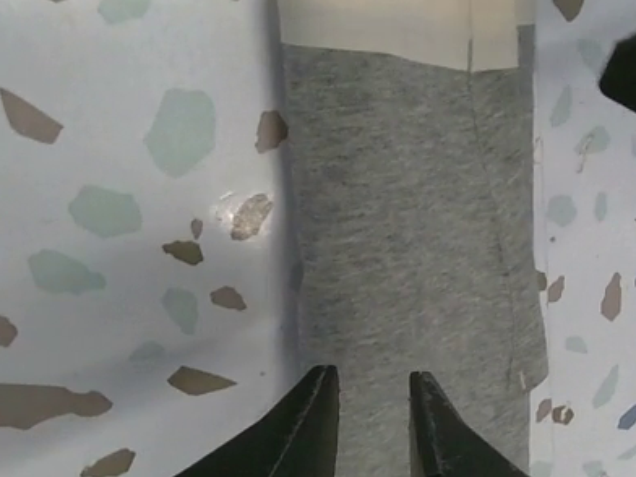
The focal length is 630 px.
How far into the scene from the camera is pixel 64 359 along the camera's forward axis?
161 millimetres

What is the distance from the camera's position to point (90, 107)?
151mm

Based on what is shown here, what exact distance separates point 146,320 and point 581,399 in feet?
0.586

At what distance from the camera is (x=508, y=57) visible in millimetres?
182

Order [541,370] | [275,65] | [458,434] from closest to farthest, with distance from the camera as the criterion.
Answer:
[458,434] < [275,65] < [541,370]

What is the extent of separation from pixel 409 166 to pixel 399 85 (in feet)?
0.071

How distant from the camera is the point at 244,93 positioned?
16.3 centimetres

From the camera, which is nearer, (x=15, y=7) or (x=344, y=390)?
(x=15, y=7)

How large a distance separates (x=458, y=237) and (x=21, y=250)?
0.372 ft

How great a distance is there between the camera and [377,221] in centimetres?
17.3

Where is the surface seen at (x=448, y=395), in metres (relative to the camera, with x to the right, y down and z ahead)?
(0.043, 0.052, 0.203)

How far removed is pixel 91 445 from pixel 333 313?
0.071m

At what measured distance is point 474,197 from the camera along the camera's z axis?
0.185 meters

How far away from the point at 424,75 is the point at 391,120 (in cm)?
1.6

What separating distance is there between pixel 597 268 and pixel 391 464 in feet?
0.363

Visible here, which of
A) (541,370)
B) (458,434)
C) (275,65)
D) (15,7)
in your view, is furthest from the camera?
(541,370)

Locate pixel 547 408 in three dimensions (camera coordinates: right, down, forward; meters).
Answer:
(0.092, 0.068, 0.241)

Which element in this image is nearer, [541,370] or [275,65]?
[275,65]

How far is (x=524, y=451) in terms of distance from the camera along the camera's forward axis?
233 mm

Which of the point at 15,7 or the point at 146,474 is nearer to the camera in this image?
the point at 15,7

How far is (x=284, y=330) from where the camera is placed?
18.4 centimetres

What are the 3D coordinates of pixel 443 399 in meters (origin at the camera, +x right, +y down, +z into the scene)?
(0.024, 0.031, 0.117)

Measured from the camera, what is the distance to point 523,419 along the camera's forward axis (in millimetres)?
226
